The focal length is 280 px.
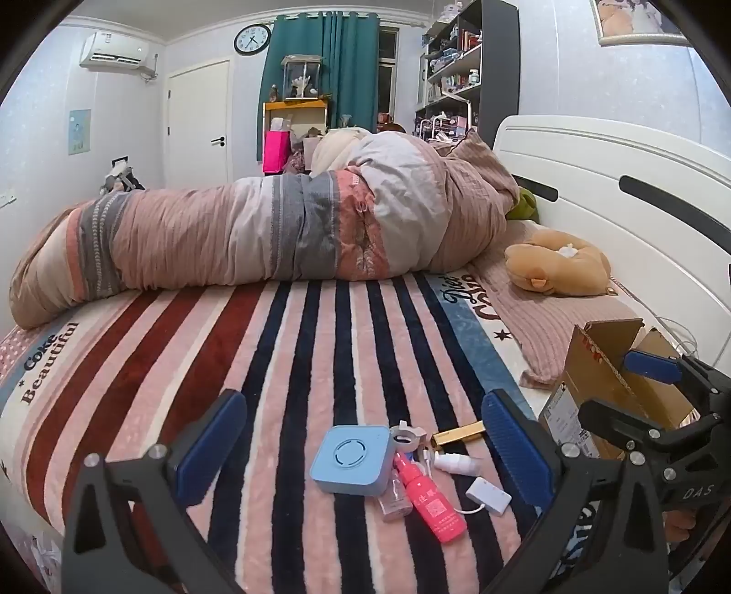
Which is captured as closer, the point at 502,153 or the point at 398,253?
the point at 398,253

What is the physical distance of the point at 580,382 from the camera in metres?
0.245

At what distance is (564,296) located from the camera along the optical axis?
19.63 inches

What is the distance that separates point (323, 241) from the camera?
599mm

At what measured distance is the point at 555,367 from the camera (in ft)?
1.222

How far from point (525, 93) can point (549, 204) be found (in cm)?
83.1

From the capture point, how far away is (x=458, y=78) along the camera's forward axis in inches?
56.57

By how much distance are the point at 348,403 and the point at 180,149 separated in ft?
11.420

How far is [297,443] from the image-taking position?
1.020 feet

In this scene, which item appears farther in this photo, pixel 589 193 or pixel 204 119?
pixel 204 119

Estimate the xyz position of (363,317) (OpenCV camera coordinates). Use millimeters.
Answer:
(-1, 17, 560)

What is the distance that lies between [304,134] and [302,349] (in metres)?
2.654

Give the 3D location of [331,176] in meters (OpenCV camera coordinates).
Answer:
(-0.081, -0.325, 0.629)

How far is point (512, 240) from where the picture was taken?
72.7 centimetres

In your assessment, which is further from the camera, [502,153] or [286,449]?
[502,153]

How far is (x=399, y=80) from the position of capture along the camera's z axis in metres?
2.181

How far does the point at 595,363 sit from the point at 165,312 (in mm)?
750

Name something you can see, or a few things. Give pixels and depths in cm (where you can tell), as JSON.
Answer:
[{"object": "clear small bottle", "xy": [393, 498]}, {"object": "striped blanket", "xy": [283, 347], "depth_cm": 46.7}]
